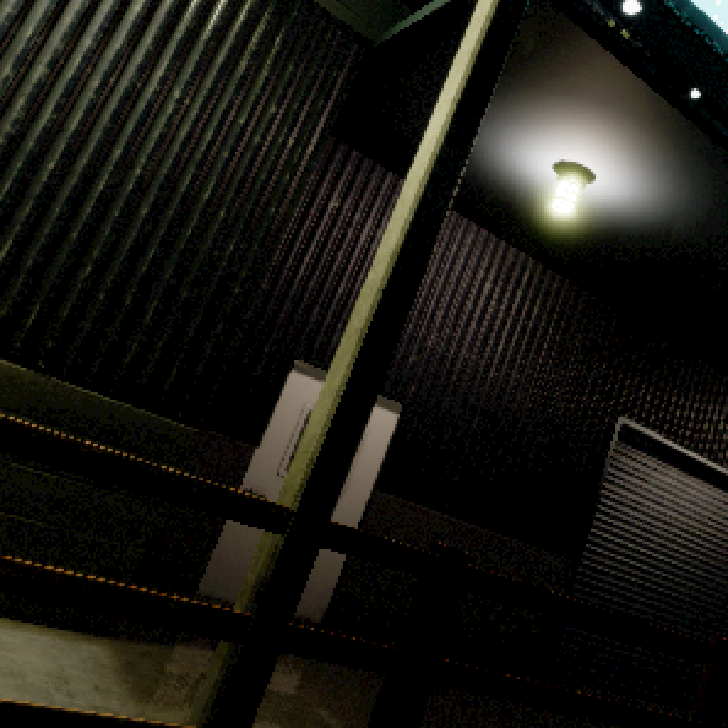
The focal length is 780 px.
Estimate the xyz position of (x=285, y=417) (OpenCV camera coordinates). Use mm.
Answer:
(-766, 517, 8664)

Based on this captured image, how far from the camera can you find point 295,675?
6623 millimetres

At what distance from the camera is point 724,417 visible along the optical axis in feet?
38.6

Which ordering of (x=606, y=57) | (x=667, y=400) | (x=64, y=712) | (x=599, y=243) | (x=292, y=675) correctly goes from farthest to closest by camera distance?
(x=667, y=400), (x=599, y=243), (x=292, y=675), (x=606, y=57), (x=64, y=712)

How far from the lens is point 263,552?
14.5ft

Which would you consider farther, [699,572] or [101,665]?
[699,572]

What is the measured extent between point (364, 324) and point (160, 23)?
3028mm

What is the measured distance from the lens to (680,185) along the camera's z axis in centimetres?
656

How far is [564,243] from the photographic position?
899 centimetres

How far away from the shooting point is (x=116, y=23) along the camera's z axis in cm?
566

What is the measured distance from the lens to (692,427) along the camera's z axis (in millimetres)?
11433

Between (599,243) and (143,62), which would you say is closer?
(143,62)

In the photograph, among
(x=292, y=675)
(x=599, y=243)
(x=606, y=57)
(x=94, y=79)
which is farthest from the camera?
(x=599, y=243)

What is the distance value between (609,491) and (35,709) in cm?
877

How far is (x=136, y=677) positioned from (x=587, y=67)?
5.09m

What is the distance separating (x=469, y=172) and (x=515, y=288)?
2.19 metres

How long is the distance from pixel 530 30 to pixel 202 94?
2508mm

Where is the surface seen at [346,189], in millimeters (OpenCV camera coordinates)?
(-146, -1985, 8706)

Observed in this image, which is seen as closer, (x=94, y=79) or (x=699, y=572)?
(x=94, y=79)

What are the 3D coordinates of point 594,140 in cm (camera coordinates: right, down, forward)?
(201, -195, 642)

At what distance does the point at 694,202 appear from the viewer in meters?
6.75

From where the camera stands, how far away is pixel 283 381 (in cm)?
847

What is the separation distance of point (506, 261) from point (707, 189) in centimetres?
350
